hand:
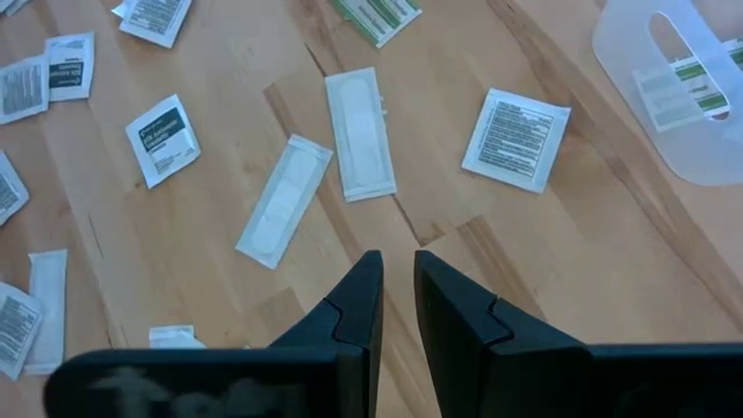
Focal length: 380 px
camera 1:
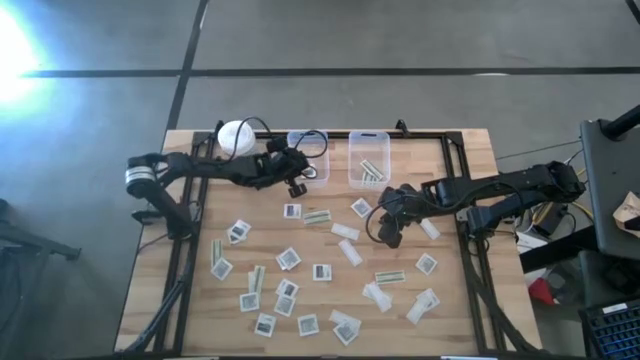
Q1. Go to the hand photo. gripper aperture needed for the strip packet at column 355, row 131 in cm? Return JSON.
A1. {"answer_cm": 3.6}

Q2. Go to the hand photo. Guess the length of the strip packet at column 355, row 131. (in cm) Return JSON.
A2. {"answer_cm": 9.1}

